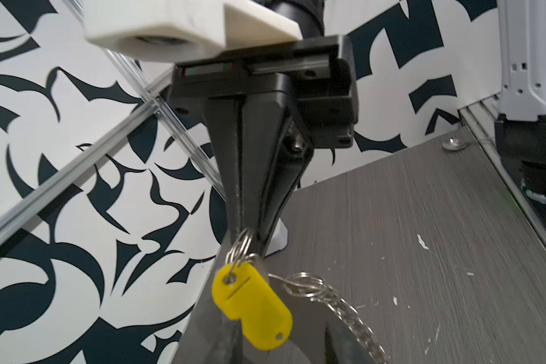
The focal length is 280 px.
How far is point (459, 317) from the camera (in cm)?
38.2
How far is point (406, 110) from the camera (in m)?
0.731
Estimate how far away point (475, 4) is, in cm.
58.3
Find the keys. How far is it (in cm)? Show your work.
Location: (253, 309)
Edges: (226, 257), (274, 348)
Span in the image = √((274 − 226)² + (348 − 257)²) = 103 px
Real span ≈ 4.6 cm
Distance from the camera = focal length × real span / span in the image = 280 × 4.6 / 103 = 12.5 cm
